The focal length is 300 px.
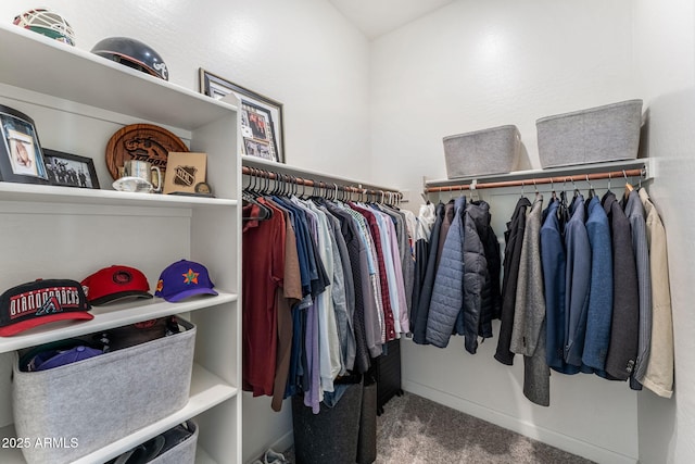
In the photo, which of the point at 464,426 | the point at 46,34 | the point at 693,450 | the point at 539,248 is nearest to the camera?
the point at 46,34

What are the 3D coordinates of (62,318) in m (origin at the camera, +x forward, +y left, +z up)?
(0.75, 0.72, -0.22)

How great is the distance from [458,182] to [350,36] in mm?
1475

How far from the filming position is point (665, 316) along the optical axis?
4.03 feet

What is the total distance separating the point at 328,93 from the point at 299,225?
138 cm

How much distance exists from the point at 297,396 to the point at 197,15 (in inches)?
77.8

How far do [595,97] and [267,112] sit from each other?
192 centimetres

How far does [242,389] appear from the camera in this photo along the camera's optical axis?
1237mm

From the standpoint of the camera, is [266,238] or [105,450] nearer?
[105,450]

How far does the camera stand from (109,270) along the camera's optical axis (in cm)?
100

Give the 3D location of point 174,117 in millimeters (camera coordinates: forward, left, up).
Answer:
(1191, 688, 453)

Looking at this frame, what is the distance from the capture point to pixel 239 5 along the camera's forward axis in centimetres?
160

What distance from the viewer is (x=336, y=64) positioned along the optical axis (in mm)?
2266

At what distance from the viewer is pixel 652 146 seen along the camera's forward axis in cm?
145

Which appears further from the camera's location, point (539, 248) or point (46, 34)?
point (539, 248)

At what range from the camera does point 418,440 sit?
1901mm

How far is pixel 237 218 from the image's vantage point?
1114 mm

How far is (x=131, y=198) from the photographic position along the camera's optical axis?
0.89m

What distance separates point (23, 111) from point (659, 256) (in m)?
2.40

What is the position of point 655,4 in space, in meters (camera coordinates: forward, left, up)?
(1.32, -1.35, 0.99)

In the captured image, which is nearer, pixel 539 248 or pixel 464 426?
pixel 539 248

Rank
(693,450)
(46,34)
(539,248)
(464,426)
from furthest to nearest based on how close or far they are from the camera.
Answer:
(464,426) → (539,248) → (693,450) → (46,34)

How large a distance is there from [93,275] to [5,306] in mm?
273
